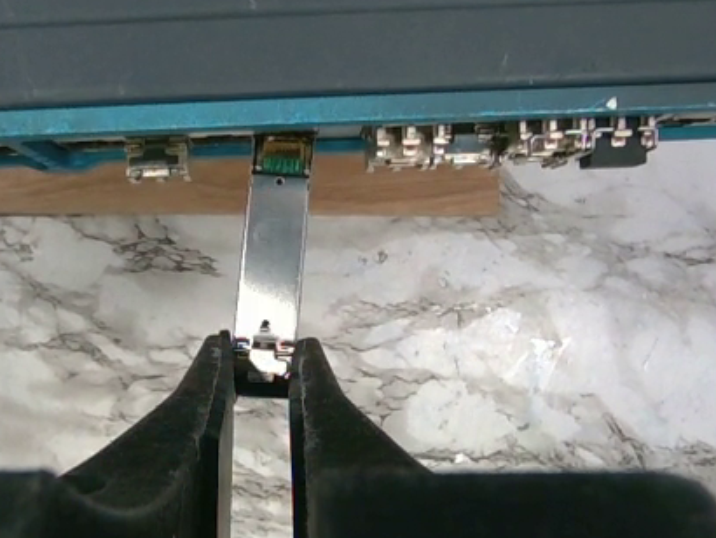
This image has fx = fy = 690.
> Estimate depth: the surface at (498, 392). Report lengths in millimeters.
Roughly 437 mm.
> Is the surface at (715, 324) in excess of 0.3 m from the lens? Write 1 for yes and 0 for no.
1
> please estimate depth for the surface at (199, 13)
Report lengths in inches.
Roughly 4.9 in.
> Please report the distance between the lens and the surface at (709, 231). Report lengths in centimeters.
Roughly 44.9 cm.
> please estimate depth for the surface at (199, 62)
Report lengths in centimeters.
Roughly 12.5 cm.
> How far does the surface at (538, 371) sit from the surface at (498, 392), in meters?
Roughly 0.028 m.
